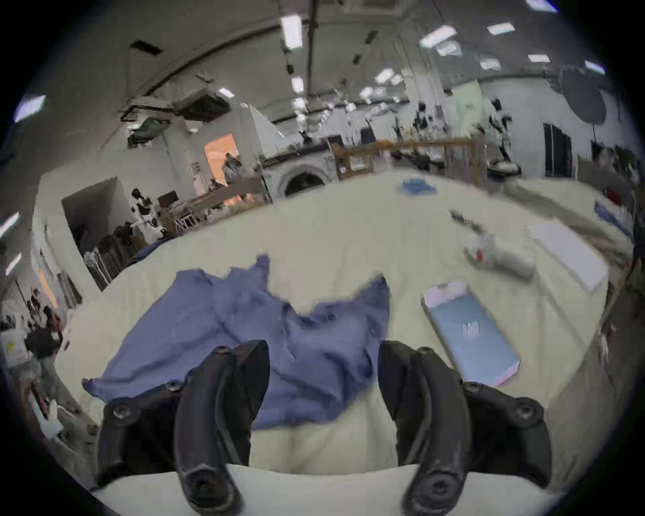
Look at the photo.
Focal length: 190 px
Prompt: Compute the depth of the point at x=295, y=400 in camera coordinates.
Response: 16.2 cm.

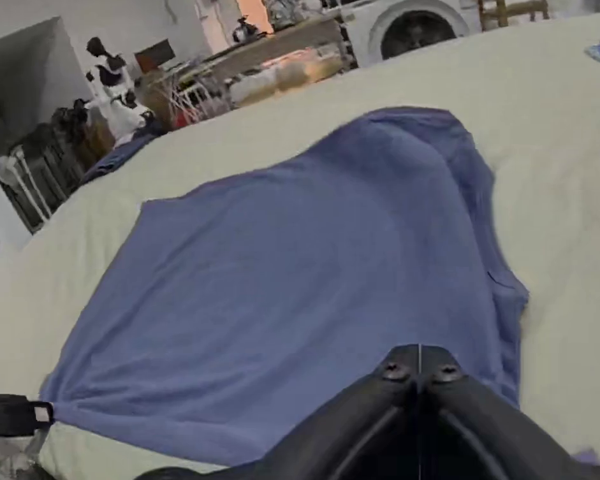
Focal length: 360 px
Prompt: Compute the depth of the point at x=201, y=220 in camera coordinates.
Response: 60.2 cm.

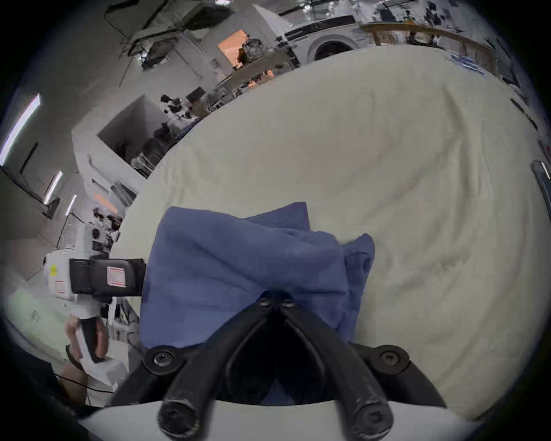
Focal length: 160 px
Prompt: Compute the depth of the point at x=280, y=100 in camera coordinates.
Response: 35.2 cm.

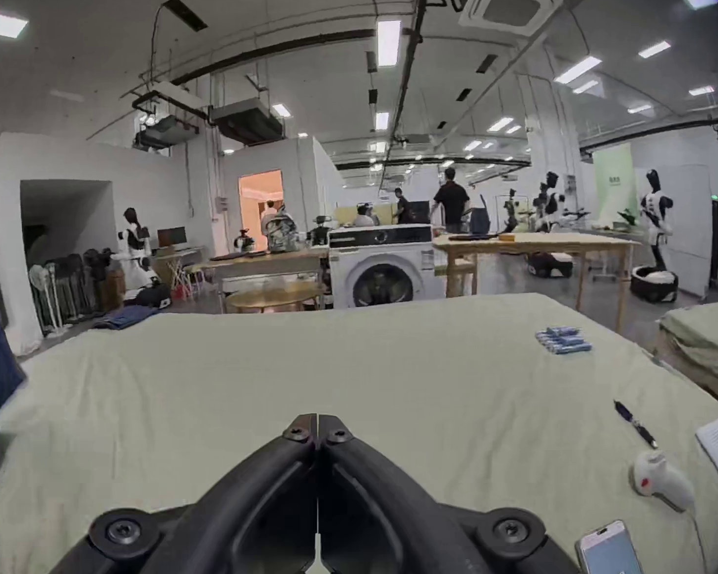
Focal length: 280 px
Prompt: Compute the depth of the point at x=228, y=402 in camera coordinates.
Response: 49.4 cm.

